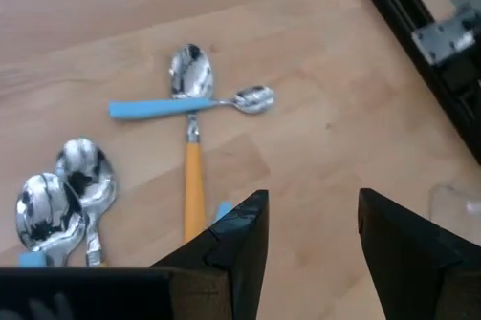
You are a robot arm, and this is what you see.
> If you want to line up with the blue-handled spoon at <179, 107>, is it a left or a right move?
Left.
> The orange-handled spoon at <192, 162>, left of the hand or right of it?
Left.
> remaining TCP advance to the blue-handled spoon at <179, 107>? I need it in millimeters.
Approx. 187 millimeters.
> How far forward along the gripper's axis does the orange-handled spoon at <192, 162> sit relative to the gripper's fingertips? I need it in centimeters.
Approx. 16.2 centimeters.
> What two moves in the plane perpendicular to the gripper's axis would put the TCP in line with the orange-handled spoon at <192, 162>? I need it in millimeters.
90 millimeters to the left, then 50 millimeters down.
